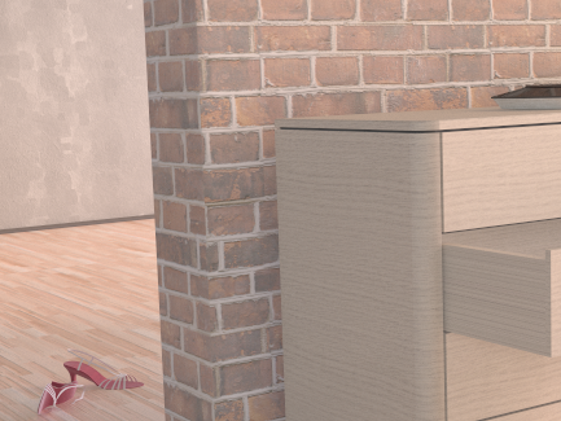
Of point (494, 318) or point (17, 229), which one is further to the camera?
point (17, 229)

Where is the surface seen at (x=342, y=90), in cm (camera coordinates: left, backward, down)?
(-11, -207, -22)

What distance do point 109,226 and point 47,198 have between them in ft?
1.07

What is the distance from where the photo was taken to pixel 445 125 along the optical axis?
1.62 m

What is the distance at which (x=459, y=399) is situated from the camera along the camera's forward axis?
1.67 meters

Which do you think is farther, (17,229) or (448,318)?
(17,229)

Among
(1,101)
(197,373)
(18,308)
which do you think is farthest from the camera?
(1,101)

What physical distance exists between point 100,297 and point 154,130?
1751mm

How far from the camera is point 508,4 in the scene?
227cm

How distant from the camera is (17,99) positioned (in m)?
5.51

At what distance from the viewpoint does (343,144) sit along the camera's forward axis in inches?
69.4

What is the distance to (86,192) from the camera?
18.8 ft

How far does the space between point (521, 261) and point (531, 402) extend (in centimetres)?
34

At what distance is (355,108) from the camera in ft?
6.86

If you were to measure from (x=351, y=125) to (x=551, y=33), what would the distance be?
77 centimetres

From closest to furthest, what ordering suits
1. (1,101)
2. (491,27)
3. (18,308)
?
(491,27)
(18,308)
(1,101)

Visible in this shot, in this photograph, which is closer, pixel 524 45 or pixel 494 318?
pixel 494 318

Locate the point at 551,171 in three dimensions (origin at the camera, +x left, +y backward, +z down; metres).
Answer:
(-0.41, -1.73, -0.06)

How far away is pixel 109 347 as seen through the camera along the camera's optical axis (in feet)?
9.86

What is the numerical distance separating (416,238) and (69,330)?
1.81 metres

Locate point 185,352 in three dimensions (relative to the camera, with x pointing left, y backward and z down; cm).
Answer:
(17, -206, 26)

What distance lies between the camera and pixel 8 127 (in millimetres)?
5501

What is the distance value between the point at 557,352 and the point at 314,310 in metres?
0.51
